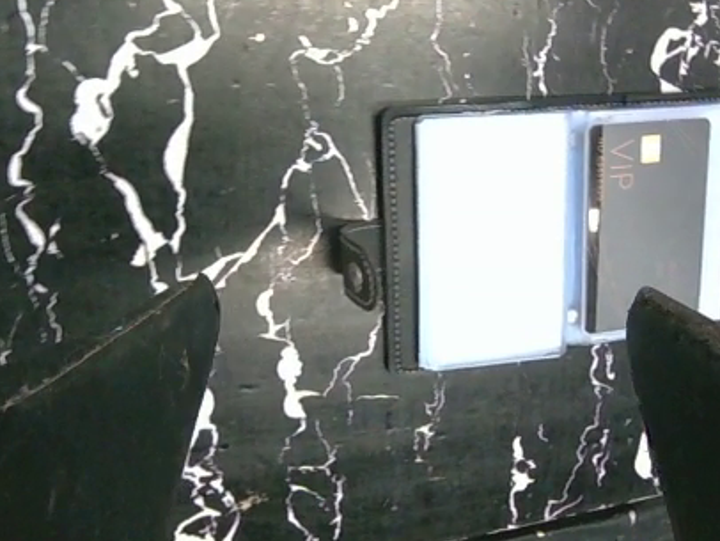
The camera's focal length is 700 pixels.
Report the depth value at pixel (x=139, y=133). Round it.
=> It's about 23 centimetres away.
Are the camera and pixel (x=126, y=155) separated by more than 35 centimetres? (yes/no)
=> no
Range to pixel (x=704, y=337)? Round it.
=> Around 11 centimetres.
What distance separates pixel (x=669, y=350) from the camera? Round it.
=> It's 12 centimetres away.
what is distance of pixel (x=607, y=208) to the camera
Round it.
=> It's about 26 centimetres away.
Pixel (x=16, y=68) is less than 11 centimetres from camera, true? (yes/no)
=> no
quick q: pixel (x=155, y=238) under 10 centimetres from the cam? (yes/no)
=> no
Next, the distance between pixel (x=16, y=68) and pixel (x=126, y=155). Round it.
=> ~4 centimetres
